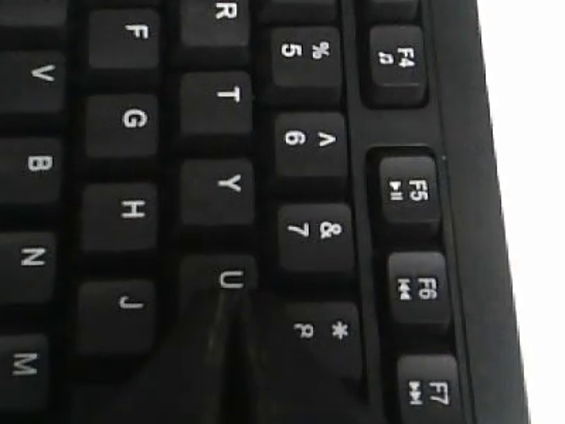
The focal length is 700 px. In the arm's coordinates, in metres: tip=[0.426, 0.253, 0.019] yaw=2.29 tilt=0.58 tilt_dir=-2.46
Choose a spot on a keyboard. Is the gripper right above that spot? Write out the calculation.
Keyboard: pixel (106, 95)
Where the gripper would land: (231, 374)
Gap right in the image ≈ -0.026 m
Gap up in the image ≈ 0.054 m
Image right, in the arm's axes = (cos(yaw), sin(yaw)) = (cos(2.29), sin(2.29)) = (-0.659, 0.752)
Image up, in the arm's axes = (-sin(yaw), cos(yaw)) = (-0.752, -0.659)
Move = gap right * image right + gap up * image up = -0.026 * (-0.659, 0.752) + 0.054 * (-0.752, -0.659) = (-0.023, -0.055) m
New position = tip + move = (0.426, 0.253) + (-0.023, -0.055) = (0.403, 0.198) m
Distance to move = sqrt((-0.023)^2 + (-0.055)^2) = 0.060 m
Lined up (within 0.02 m)? 0.060 >= 0.02, so no
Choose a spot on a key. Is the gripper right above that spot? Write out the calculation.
Key: pixel (9, 365)
Where the gripper would land: (231, 374)
Gap right in the image ≈ -0.040 m
Gap up in the image ≈ 0.002 m
Image right, in the arm's axes = (cos(yaw), sin(yaw)) = (cos(2.29), sin(2.29)) = (-0.659, 0.752)
Image up, in the arm's axes = (-sin(yaw), cos(yaw)) = (-0.752, -0.659)
Move = gap right * image right + gap up * image up = -0.040 * (-0.659, 0.752) + 0.002 * (-0.752, -0.659) = (0.025, -0.031) m
New position = tip + move = (0.426, 0.253) + (0.025, -0.031) = (0.451, 0.222) m
Distance to move = sqrt(0.025^2 + (-0.031)^2) = 0.040 m
Lined up (within 0.02 m)? 0.040 >= 0.02, so no
